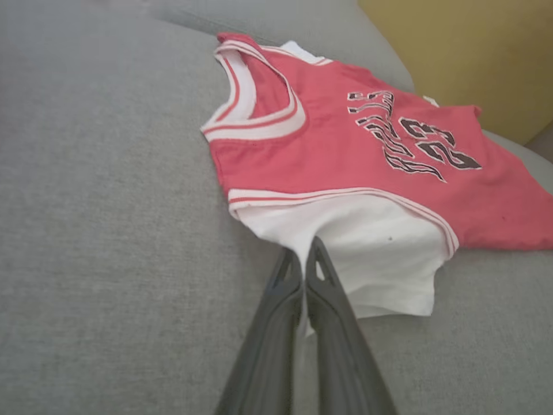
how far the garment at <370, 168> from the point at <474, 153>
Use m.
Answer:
around 0.200 m
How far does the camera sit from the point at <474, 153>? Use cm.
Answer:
around 32.9 cm
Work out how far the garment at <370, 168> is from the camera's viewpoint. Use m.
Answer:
around 0.227 m
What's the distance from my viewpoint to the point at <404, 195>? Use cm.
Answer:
around 21.4 cm
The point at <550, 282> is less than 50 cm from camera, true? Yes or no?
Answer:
yes
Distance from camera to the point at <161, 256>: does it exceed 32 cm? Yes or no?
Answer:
no
